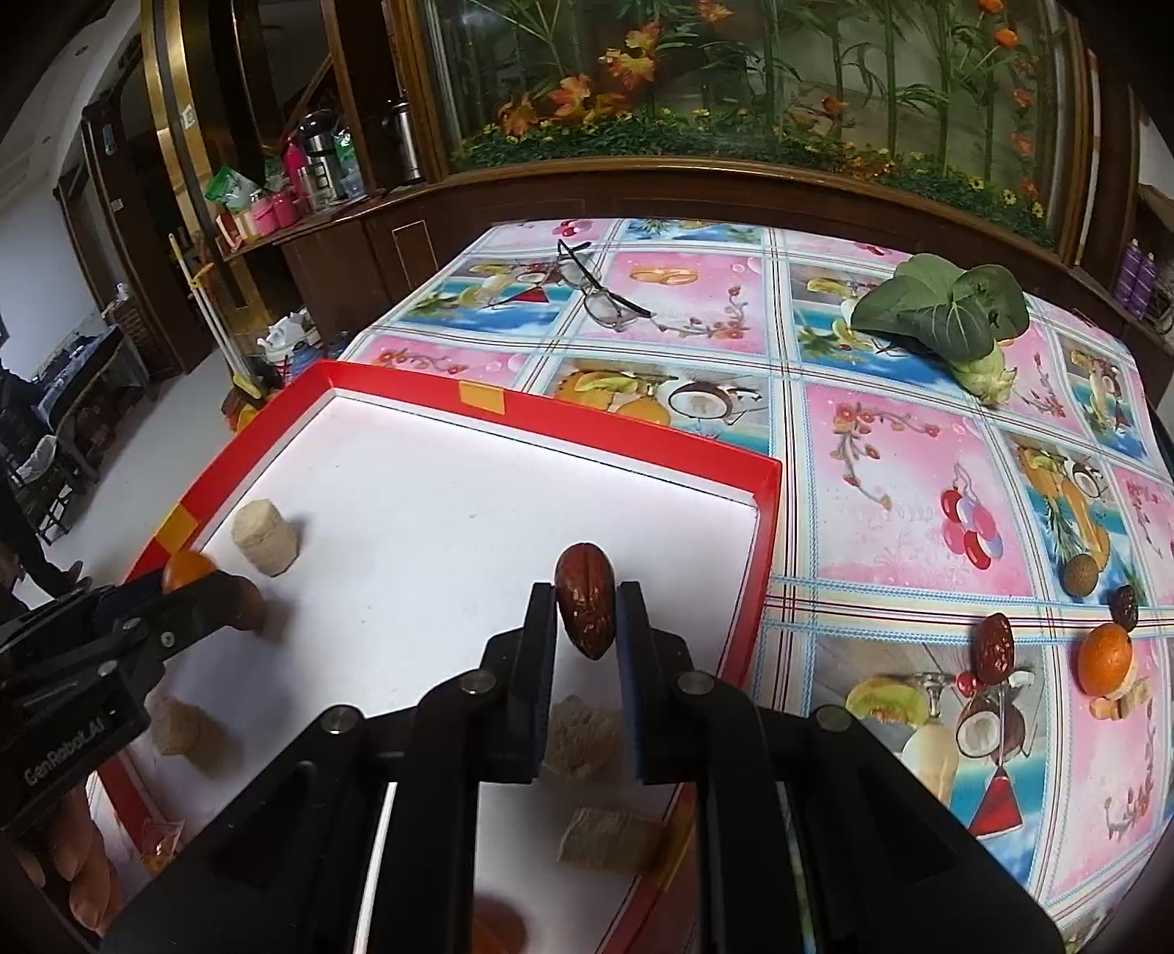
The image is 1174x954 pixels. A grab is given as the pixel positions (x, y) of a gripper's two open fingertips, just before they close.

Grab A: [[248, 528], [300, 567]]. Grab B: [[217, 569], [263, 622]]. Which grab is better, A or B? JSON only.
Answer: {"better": "A", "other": "misses"}

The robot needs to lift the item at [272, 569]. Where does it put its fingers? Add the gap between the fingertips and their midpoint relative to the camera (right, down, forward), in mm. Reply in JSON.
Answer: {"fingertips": [[244, 558], [306, 534]], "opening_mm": 37, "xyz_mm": [-134, 27, 162]}

